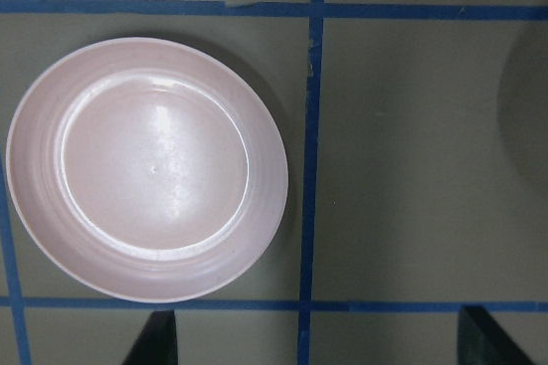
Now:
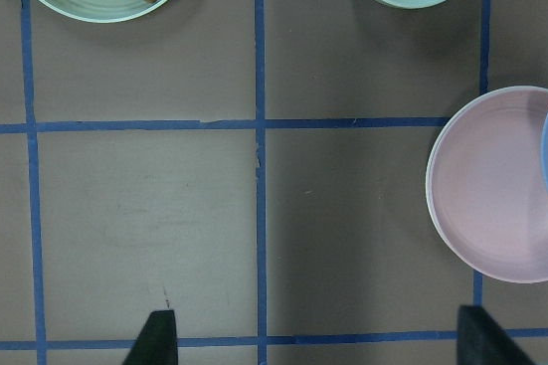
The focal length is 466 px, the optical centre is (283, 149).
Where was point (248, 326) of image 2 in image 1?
[286, 288]
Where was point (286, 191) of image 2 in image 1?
[350, 112]
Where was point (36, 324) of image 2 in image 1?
[7, 277]
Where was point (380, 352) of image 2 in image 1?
[457, 325]
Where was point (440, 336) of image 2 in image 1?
[540, 308]
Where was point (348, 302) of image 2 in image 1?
[423, 264]
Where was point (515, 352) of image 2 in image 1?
on the gripper
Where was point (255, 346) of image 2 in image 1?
[295, 312]
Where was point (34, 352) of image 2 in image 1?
[8, 309]
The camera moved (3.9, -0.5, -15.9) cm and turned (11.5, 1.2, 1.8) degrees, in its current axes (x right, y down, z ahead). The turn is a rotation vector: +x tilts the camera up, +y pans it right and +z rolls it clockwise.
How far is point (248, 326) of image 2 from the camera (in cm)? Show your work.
Same point in image 1: (286, 288)
Lens distortion: small
Corrected for the turn = (286, 288) rotated by (-11.5, -1.2, -1.8) degrees = (282, 398)
Disparity in y = 398 - 326 = 72 px
Pixels from centre = 398 - 149 = 249 px
Depth = (focal length × move down - pixels from centre × move ahead) / disparity = (466 × (-0.5) - 249 × (-15.9)) / 72 = (-233 - (-3959.1)) / 72 = 3726.1 / 72 = 51.8 cm
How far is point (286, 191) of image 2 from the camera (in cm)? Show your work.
Same point in image 1: (350, 112)
Lens distortion: small
Corrected for the turn = (350, 112) rotated by (-11.5, -1.2, -1.8) degrees = (341, 204)
Disparity in x = 341 - 286 = 55 px
Pixels from centre = 341 - 283 = 58 px
Depth = (focal length × move right - pixels from centre × move ahead) / disparity = (466 × 3.9 - 58 × (-15.9)) / 55 = (1817.4 - (-922.2)) / 55 = 2739.6 / 55 = 49.8 cm
